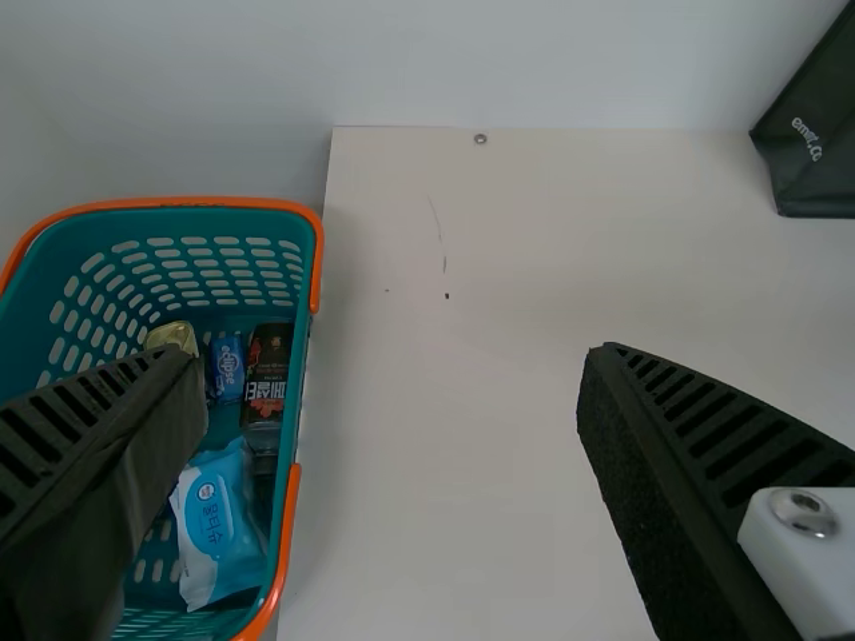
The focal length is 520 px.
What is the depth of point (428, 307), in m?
0.497
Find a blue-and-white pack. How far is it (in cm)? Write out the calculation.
Position in the image: (221, 553)
Opposite edges: (202, 453), (226, 596)
Apparent size = √((226 − 202)² + (596 − 453)²) = 145 px
Actual size ≈ 13.8 cm
Distance from the camera = focal length × actual size / apparent size = 520 × 13.8 / 145 = 49.5 cm
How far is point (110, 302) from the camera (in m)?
0.539
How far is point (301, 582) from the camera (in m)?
0.393
